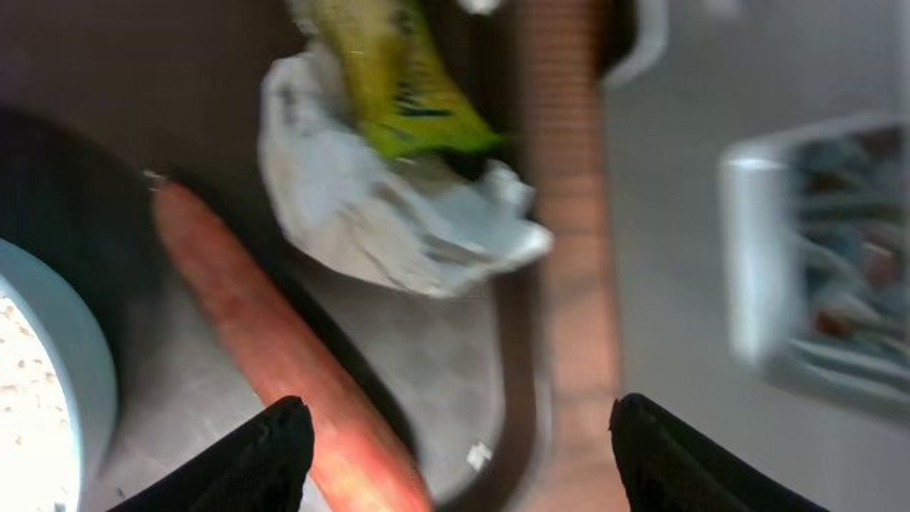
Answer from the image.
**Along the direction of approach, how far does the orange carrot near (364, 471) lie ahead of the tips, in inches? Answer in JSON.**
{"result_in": 0.8}

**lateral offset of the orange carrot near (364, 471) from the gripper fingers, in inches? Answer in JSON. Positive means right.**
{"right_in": -1.0}

